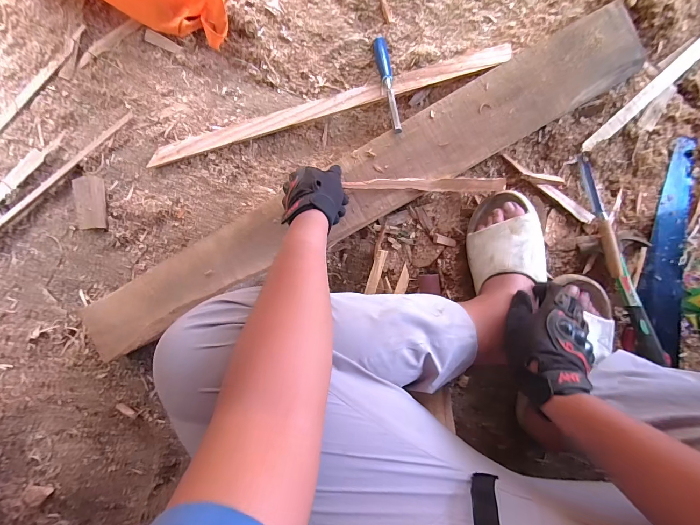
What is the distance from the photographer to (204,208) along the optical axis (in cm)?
65.6

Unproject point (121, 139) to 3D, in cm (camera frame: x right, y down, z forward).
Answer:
(-47.4, -25.4, 66.1)

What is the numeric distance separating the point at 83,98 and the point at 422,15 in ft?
2.335

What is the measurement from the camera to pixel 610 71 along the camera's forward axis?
51.2cm

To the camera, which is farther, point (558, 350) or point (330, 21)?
point (330, 21)

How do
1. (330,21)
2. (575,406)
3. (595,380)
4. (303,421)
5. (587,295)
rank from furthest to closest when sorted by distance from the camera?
(330,21) > (587,295) > (595,380) > (575,406) > (303,421)

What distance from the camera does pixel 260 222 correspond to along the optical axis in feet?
1.877

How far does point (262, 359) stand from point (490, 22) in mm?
706

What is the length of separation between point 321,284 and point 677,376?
0.499 metres

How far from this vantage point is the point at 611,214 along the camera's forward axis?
560 mm

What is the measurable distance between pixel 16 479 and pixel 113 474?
0.209 meters

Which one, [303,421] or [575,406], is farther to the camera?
[575,406]

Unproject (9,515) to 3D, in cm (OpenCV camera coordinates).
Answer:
(-72.6, 53.9, 68.1)

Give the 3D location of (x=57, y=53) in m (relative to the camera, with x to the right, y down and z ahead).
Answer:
(-0.611, -0.437, 0.668)

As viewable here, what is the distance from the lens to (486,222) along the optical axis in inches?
22.00

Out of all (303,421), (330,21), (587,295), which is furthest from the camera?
(330,21)

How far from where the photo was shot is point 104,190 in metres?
0.653

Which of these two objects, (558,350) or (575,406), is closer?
(575,406)

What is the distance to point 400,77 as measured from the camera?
0.599 meters

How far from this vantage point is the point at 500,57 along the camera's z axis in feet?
1.875

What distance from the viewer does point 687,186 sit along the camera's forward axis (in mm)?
539

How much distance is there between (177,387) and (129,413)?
1.472ft

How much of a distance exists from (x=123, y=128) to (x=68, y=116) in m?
0.129
